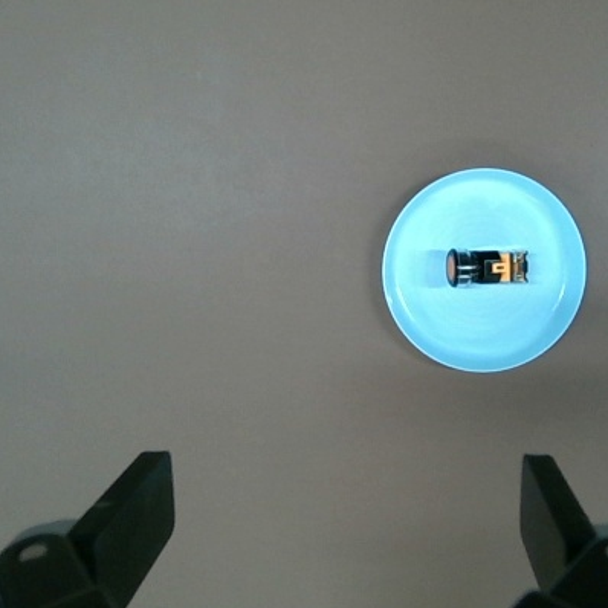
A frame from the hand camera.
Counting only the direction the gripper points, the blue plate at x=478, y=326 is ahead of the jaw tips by 39 cm.
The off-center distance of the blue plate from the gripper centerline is 10 cm to the right.
